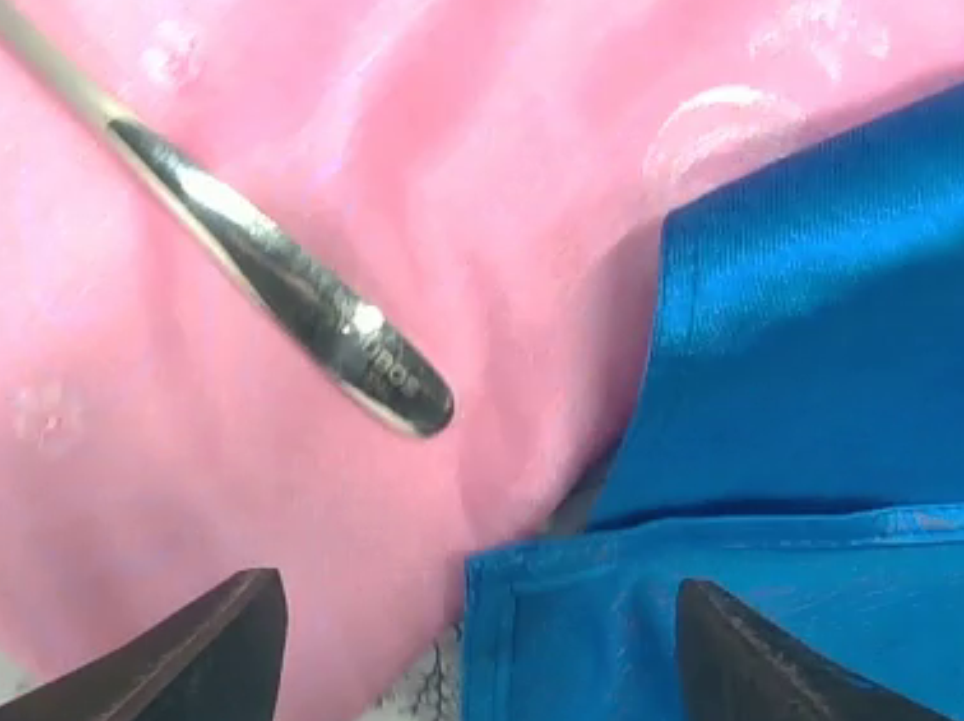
Measured along the approach axis, the fingertips are short of the pink placemat at pixel (455, 113) by 72 mm.
The side-to-side move that centers the gripper on the pink placemat at pixel (455, 113) is 4 mm left.
